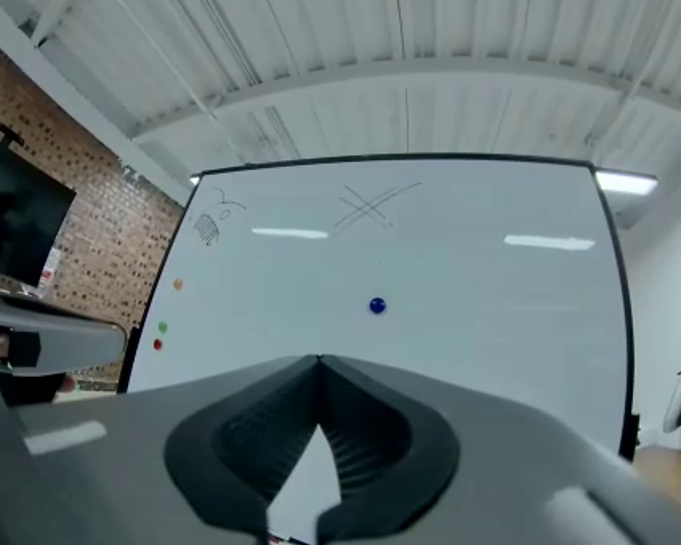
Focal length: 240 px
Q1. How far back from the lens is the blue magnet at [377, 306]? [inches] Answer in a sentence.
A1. The depth is 18.3 inches.

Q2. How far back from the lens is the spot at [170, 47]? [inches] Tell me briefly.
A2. 42.8 inches from the camera.

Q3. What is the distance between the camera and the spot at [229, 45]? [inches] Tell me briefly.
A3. About 44.8 inches from the camera.

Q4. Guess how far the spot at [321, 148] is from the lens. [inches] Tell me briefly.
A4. 83.7 inches.

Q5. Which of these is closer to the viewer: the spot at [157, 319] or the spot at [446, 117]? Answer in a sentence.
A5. That's the spot at [157, 319].

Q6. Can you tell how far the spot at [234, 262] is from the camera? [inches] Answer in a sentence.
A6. The depth is 22.9 inches.

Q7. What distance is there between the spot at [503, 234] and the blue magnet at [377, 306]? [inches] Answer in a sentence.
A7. That's roughly 11.8 inches.

